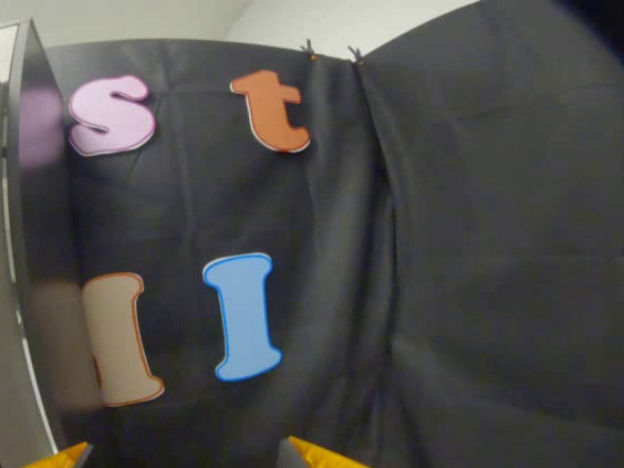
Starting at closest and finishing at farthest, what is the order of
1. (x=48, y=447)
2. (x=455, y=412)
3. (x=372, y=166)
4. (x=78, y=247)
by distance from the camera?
(x=48, y=447), (x=78, y=247), (x=455, y=412), (x=372, y=166)

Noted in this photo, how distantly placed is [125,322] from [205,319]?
0.171 metres

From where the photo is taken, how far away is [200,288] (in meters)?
0.709

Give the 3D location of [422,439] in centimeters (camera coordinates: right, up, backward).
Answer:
(35.8, -58.6, -80.0)

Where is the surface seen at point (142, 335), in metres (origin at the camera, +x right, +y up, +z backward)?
(-0.338, -0.232, -0.627)

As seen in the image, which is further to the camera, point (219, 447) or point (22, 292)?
point (219, 447)

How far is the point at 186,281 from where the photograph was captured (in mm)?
694

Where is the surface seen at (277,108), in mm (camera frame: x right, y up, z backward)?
(-65, 371, -885)

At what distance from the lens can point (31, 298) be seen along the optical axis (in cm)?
26.7

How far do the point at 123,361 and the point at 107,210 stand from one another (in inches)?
14.20

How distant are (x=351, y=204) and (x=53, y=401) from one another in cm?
80.0

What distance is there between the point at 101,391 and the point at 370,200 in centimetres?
82.5

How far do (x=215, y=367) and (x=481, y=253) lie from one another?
0.685 meters

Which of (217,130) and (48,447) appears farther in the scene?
(217,130)

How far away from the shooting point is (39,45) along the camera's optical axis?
1.277 ft

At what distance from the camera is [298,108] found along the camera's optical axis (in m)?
0.926

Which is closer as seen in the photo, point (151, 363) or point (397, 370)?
point (151, 363)

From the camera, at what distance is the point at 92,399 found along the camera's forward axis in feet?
1.453

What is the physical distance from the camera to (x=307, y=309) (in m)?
0.830

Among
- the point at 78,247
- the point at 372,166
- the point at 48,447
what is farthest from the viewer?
the point at 372,166

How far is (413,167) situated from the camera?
36.66 inches

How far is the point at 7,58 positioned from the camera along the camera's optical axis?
0.966 ft

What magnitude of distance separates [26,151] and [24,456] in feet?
1.273
